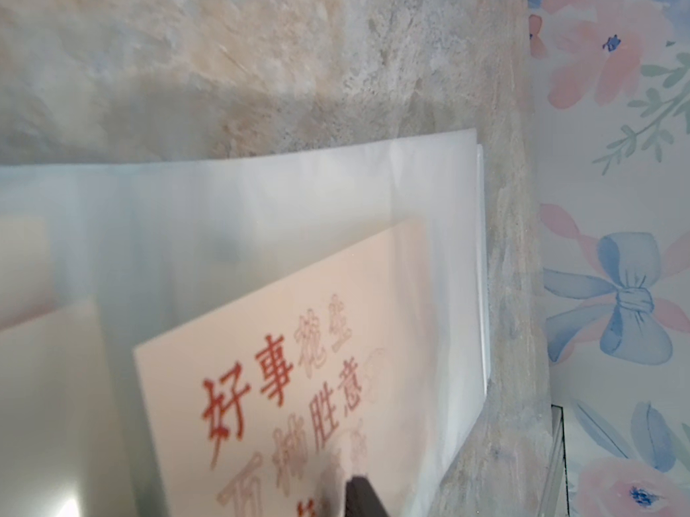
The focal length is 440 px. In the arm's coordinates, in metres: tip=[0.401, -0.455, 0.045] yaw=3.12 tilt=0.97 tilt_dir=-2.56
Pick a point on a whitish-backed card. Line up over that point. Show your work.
Whitish-backed card: pixel (288, 387)
Spot straight below the gripper: (290, 493)
Offset right in the image ≈ -0.007 m
Offset up in the image ≈ 0.024 m
Image right, in the arm's axes = (cos(yaw), sin(yaw)) = (cos(3.12), sin(3.12)) = (-1.000, 0.022)
Image up, in the arm's axes = (-sin(yaw), cos(yaw)) = (-0.022, -1.000)
Move = offset right × image right + offset up × image up = -0.007 × (-1.000, 0.022) + 0.024 × (-0.022, -1.000) = (0.006, -0.024) m
Target = tip + move = (0.401, -0.455) + (0.006, -0.024) = (0.407, -0.479) m
Distance to move = √(0.006² + (-0.024)²) = 0.025 m
Already lined up (within 0.02 m)? 0.025 ≥ 0.02, so no
